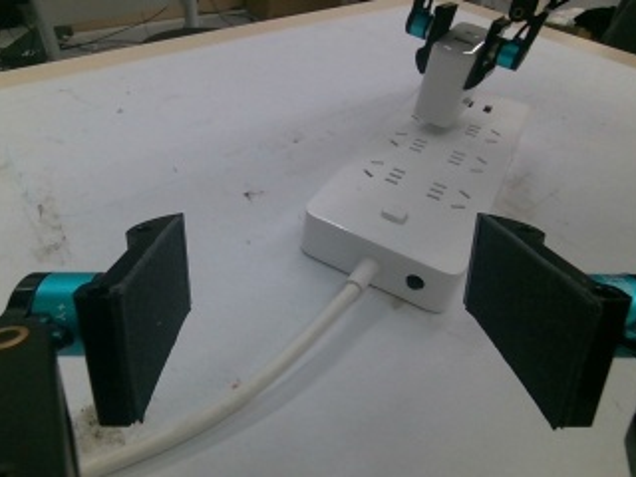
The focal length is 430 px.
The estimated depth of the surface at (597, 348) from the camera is 7.4 centimeters.
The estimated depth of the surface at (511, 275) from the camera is 9.5 centimeters.
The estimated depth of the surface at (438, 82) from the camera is 27.9 centimeters.
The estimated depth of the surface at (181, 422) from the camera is 17.0 centimeters.
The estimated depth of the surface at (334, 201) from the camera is 23.6 centimeters.
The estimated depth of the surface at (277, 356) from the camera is 18.9 centimeters.
